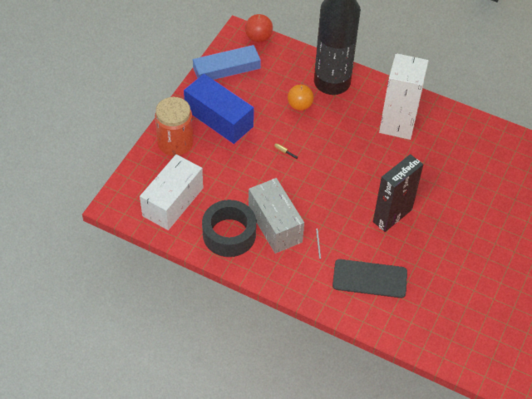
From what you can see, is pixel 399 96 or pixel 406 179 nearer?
pixel 406 179

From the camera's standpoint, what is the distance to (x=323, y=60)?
228.9 centimetres

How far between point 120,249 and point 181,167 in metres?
1.109

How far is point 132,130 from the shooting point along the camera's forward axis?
11.392ft

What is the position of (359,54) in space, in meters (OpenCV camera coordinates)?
(0.342, -0.531, 3.704)

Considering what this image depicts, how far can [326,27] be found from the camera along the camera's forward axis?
2208mm

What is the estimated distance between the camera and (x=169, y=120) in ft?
7.090

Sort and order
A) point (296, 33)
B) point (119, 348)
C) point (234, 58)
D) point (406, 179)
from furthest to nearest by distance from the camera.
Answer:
point (296, 33) → point (119, 348) → point (234, 58) → point (406, 179)

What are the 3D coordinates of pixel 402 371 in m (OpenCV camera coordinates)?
(0.402, 0.504, 2.973)

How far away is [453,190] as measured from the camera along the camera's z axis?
2.218 metres

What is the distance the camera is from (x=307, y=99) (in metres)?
2.302

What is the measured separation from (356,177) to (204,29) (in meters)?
1.689

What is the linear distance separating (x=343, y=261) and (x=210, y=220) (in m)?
0.288

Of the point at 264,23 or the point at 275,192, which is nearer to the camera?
the point at 275,192

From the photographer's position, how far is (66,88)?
11.733ft

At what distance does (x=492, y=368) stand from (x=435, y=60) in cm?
192.4

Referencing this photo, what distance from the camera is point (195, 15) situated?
3.800 metres
